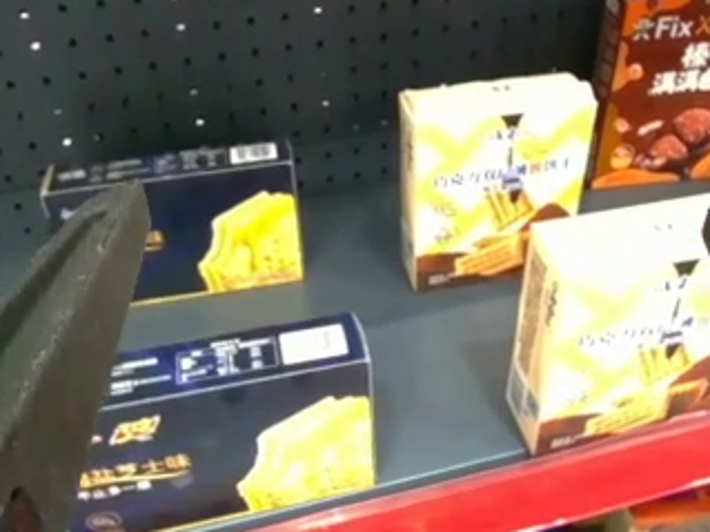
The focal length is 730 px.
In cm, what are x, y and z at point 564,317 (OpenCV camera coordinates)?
(10.3, 2.6, 36.2)

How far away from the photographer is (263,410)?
368mm

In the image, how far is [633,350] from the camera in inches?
15.34

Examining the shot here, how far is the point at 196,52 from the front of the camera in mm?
538

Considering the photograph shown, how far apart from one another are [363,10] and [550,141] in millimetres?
175

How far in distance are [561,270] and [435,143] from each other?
0.167 meters

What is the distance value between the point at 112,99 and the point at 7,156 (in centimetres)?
9.1

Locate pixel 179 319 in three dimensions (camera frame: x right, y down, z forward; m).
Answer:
(-0.129, 0.040, 0.539)

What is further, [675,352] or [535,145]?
[535,145]

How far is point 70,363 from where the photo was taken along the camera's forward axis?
0.091 m

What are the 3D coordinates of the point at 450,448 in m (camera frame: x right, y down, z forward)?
(0.058, 0.114, 0.456)

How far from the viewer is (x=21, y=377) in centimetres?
8.2

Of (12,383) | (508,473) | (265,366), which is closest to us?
(12,383)

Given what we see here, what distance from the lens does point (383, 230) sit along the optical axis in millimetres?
622

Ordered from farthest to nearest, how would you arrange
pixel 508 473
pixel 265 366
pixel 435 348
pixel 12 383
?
pixel 435 348, pixel 508 473, pixel 265 366, pixel 12 383

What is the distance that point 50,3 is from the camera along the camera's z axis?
0.490 m

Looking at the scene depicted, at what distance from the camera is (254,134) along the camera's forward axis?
59.7cm

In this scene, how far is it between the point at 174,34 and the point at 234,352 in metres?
0.274

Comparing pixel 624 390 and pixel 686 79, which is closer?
pixel 624 390

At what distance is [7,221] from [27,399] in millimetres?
562

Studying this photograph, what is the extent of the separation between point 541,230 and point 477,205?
0.532ft

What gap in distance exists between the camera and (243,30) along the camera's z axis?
537mm
